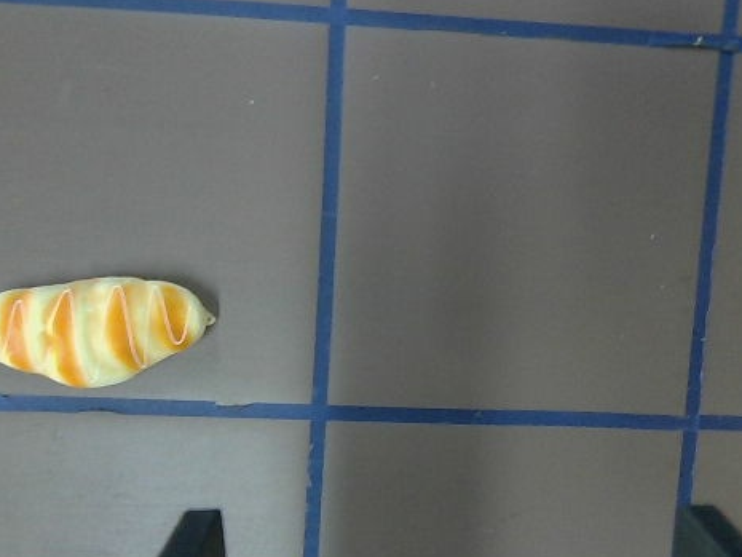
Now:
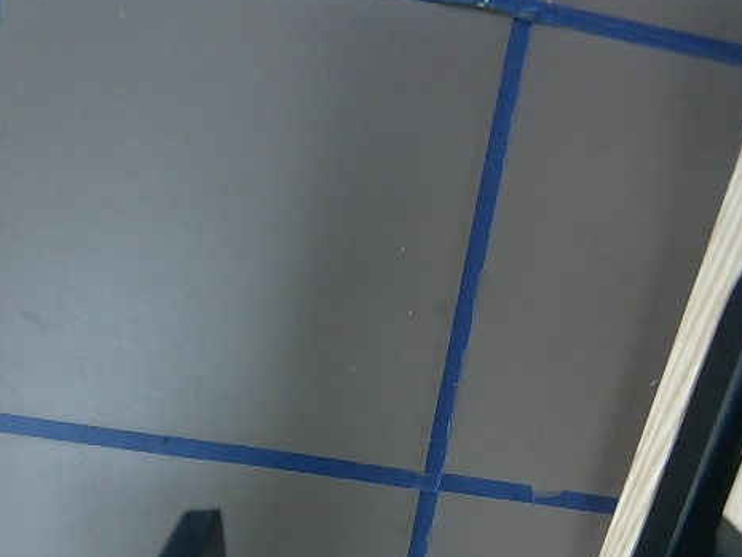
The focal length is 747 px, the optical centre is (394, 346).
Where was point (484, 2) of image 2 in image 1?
[698, 41]
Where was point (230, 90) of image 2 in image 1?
[514, 130]
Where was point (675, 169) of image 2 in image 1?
out of view
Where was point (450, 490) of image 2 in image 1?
[707, 428]
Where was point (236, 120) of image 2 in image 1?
[520, 153]
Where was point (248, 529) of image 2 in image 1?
[549, 478]
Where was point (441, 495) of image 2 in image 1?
[700, 433]
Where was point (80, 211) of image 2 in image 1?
[407, 236]
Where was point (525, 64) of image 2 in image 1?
[733, 85]
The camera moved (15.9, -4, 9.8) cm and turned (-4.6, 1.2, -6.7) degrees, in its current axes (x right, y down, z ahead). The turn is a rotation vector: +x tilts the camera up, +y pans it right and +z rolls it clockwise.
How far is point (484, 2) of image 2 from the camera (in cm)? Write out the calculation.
Match in image 1: (698, 41)
Lens distortion: small
Corrected for the turn = (698, 41) rotated by (4.6, -1.2, 6.7) degrees = (728, 10)
Shift in x = 728 - 484 = 244 px
Pixels from centre = 728 - 394 = 334 px
Depth = (focal length * move right - pixels from centre * move ahead) / shift = (747 * 15.9 - 334 * 9.8) / 244 = (11877.3 - 3273.2) / 244 = 8604.1 / 244 = 35.3 cm
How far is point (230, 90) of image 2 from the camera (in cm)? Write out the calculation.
Match in image 1: (514, 130)
Lens distortion: small
Corrected for the turn = (514, 130) rotated by (4.6, -1.2, 6.7) degrees = (529, 79)
Shift in x = 529 - 230 = 299 px
Pixels from centre = 529 - 394 = 135 px
Depth = (focal length * move right - pixels from centre * move ahead) / shift = (747 * 15.9 - 135 * 9.8) / 299 = (11877.3 - 1323) / 299 = 10554.3 / 299 = 35.3 cm
